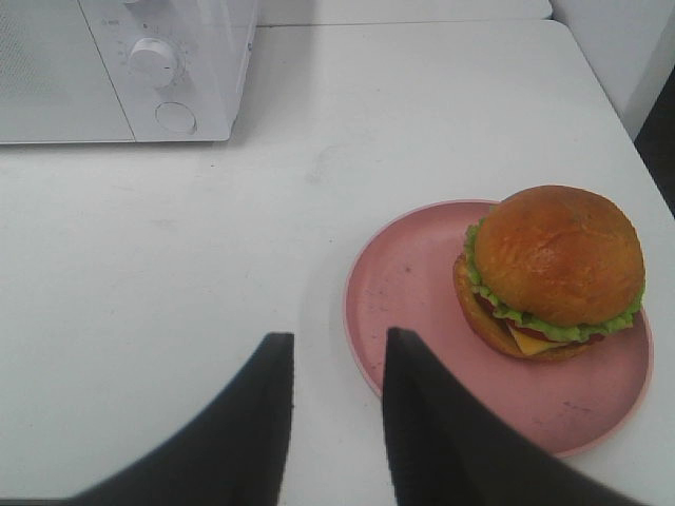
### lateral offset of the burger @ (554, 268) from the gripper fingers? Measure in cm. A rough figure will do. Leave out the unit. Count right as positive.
13

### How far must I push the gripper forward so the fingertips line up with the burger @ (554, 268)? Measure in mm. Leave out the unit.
186

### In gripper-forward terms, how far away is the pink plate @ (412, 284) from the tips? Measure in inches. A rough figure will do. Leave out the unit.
11

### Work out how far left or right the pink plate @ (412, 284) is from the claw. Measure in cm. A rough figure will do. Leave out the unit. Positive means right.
7

